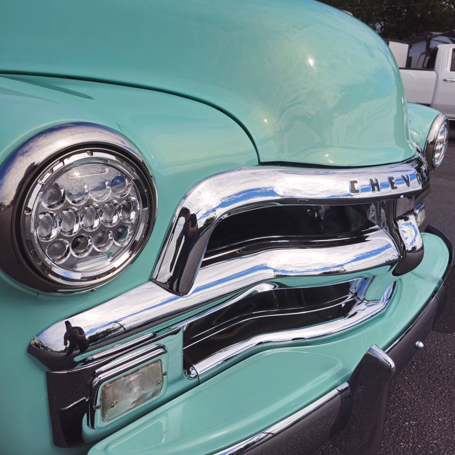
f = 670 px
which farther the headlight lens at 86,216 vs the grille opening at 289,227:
the grille opening
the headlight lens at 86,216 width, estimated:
0.171m
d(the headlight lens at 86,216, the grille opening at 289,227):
0.552m
